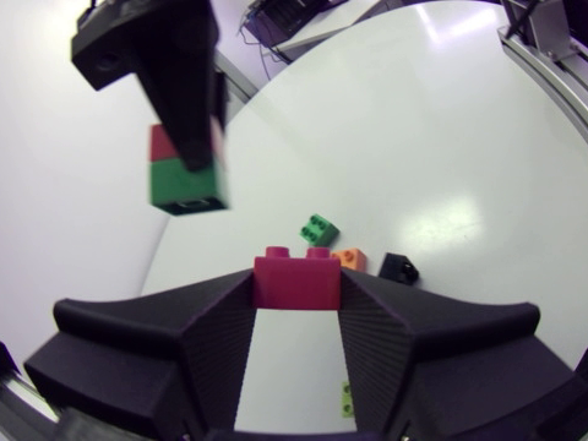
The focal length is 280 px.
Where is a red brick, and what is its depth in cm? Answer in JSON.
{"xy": [298, 281], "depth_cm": 9.7}
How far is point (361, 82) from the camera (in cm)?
46.5
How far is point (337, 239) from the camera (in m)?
0.302
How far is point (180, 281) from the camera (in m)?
0.492
